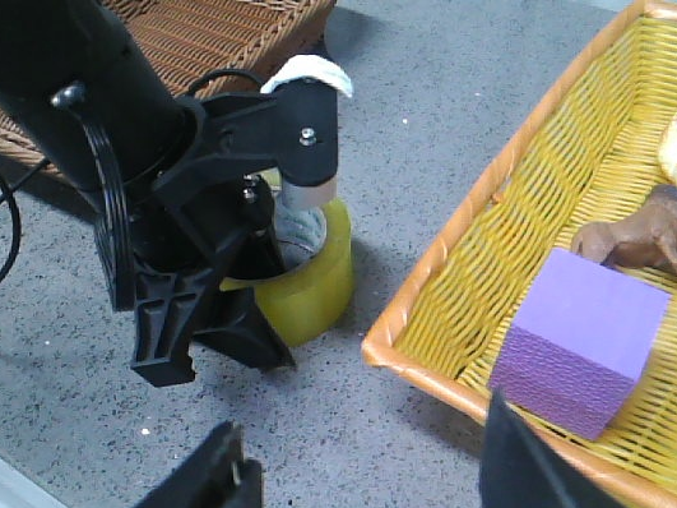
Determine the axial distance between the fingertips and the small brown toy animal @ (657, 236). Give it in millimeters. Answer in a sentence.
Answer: In the gripper's forward direction, the gap from the tips to the small brown toy animal @ (657, 236) measures 272 millimeters.
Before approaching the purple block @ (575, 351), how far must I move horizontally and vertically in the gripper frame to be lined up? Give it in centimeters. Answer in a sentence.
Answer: To line the gripper up with the purple block @ (575, 351) in its own frame, it should move 10 centimeters right and 5 centimeters down.
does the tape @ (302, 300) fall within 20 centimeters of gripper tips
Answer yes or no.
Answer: no
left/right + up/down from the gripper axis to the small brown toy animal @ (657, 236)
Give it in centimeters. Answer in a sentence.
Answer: Aligning the claw with the small brown toy animal @ (657, 236) in the tool frame takes 18 centimeters right and 3 centimeters down.
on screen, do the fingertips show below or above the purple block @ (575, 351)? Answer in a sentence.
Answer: The fingertips appear below the purple block @ (575, 351) in the photo.
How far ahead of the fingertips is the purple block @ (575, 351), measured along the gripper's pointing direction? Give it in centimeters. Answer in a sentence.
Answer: The along-axis distance from the fingertips to the purple block @ (575, 351) works out to 16 centimeters.
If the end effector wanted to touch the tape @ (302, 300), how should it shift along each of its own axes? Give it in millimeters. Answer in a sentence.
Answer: Measured from the fingertips in the gripper's frame, the tape @ (302, 300) lies 34 millimeters left, 58 millimeters down and 231 millimeters forward.
